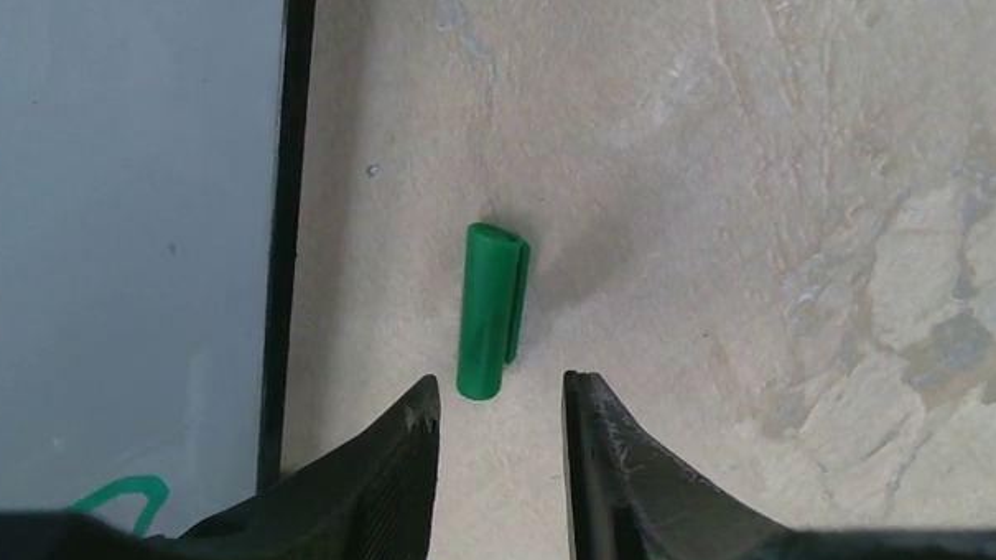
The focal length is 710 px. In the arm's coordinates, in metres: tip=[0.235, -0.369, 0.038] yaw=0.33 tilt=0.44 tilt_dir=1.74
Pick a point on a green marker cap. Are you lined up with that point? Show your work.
Green marker cap: pixel (496, 249)
Spot straight below the gripper: (512, 349)
Error right in the image: about -0.003 m
Error up in the image: about 0.025 m
Image right, in the arm's axes = (cos(yaw), sin(yaw)) = (cos(0.33), sin(0.33)) = (0.946, 0.324)
Image up, in the arm's axes = (-sin(yaw), cos(yaw)) = (-0.324, 0.946)
Move = error right * image right + error up * image up = -0.003 * (0.946, 0.324) + 0.025 * (-0.324, 0.946) = (-0.011, 0.023) m
New position = tip + move = (0.235, -0.369) + (-0.011, 0.023) = (0.224, -0.346) m
Length of the move = sqrt((-0.011)^2 + 0.023^2) = 0.025 m
Lined up (within 0.02 m)? 0.025 >= 0.02, so no
